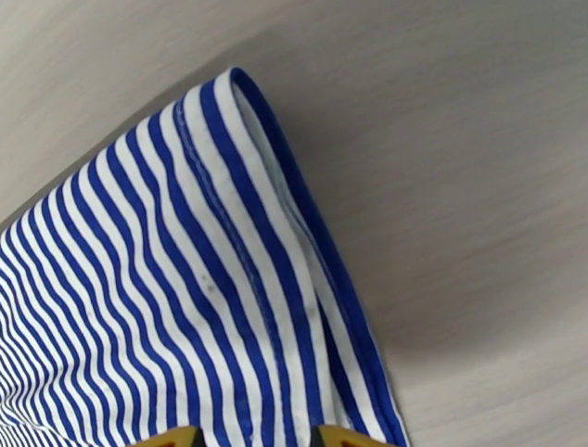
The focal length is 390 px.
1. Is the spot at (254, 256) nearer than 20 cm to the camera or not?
Yes.
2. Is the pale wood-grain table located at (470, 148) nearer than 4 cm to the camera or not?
No.
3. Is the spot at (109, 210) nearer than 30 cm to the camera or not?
Yes.
